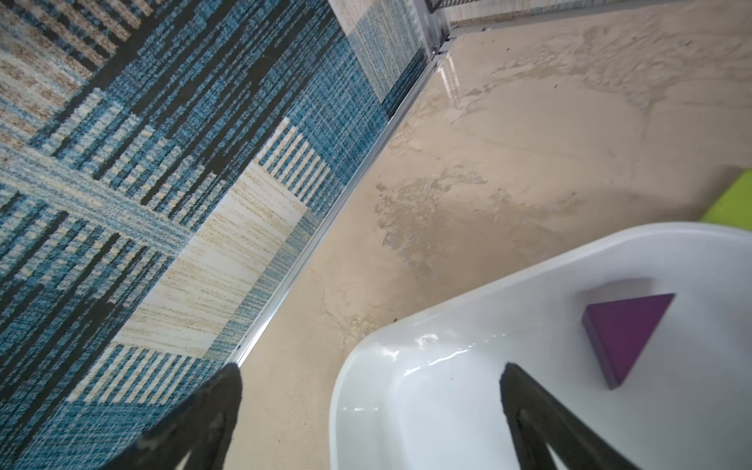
how far the purple wedge from gripper fingers
Answer in a sentence. Answer: The purple wedge is located 151 mm from the end effector's fingertips.
